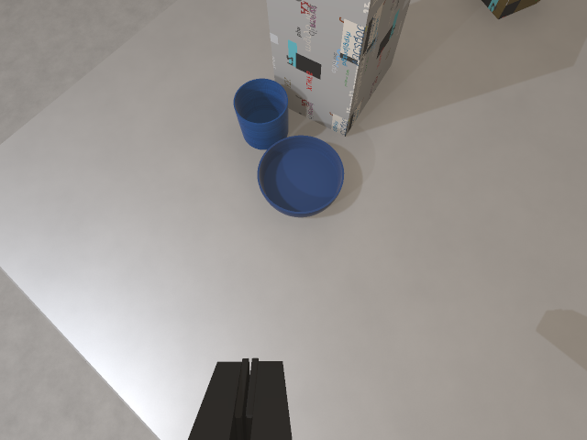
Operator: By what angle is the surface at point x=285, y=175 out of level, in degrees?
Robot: 0
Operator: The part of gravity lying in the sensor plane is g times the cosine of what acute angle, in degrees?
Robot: 70
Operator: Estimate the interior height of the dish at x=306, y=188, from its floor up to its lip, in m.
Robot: 0.016
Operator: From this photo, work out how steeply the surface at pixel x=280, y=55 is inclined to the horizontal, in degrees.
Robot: 90
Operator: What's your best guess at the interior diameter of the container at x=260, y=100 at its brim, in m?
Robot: 0.045
